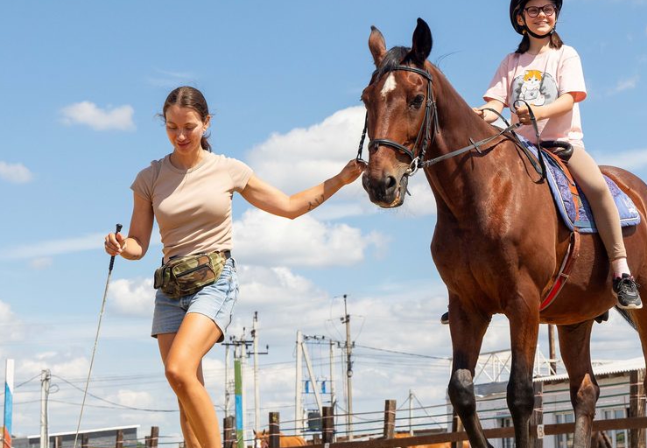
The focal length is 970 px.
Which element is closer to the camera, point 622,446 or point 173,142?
point 173,142

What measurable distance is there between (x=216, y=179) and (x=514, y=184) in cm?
186

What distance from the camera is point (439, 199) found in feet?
20.1

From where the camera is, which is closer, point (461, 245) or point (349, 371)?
point (461, 245)

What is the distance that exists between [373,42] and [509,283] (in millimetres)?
1789

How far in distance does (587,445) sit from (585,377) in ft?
2.01

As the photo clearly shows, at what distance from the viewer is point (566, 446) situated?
3131 cm

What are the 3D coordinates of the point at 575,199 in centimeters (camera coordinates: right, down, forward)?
(174, -17, 662)

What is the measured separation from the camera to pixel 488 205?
19.4 feet

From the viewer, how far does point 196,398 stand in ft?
18.0

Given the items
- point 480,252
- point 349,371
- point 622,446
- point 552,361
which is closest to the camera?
point 480,252

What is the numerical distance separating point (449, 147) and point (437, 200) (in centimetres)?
36

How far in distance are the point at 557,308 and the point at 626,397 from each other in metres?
24.1

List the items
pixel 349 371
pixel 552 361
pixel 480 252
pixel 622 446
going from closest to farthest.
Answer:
pixel 480 252, pixel 622 446, pixel 552 361, pixel 349 371

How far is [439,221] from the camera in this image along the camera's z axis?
616 cm

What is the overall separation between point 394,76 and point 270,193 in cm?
107

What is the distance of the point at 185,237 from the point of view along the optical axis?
586cm

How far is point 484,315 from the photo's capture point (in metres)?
6.12

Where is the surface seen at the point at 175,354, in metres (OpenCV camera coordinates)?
(-0.82, 0.72, 5.39)

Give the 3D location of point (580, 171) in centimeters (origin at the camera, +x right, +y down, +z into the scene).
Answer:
(180, -37, 670)

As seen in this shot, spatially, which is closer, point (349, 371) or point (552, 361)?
point (552, 361)

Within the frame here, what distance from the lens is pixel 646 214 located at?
24.9 ft

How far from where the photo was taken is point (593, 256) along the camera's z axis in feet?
22.0
